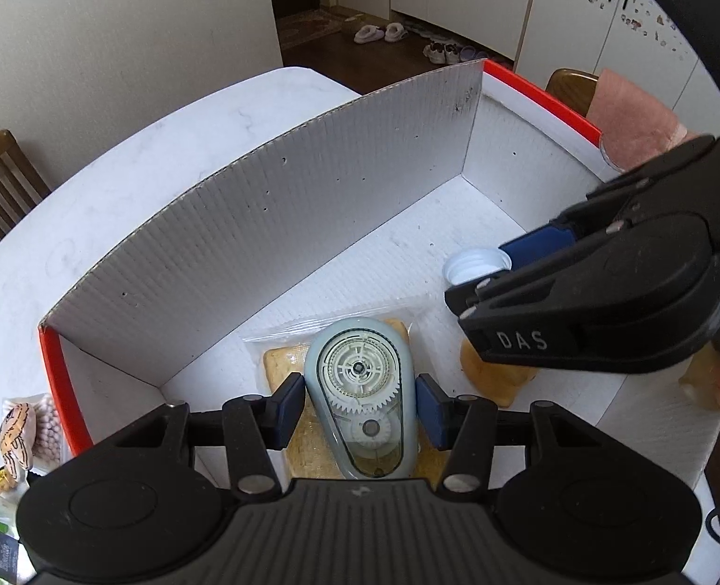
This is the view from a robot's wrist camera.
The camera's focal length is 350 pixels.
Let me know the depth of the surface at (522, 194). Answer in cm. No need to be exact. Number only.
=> 22
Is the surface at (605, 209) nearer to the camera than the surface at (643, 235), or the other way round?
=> surface at (643, 235)
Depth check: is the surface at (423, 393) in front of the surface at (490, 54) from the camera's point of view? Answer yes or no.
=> Yes.
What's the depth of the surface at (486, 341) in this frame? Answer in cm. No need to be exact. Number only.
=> 11
